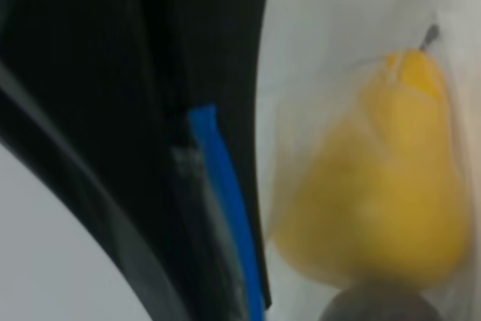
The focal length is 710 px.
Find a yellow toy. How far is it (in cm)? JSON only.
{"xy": [378, 209], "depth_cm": 22.4}
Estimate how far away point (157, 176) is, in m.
0.120
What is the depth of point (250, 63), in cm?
12.1
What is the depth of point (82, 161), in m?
0.112
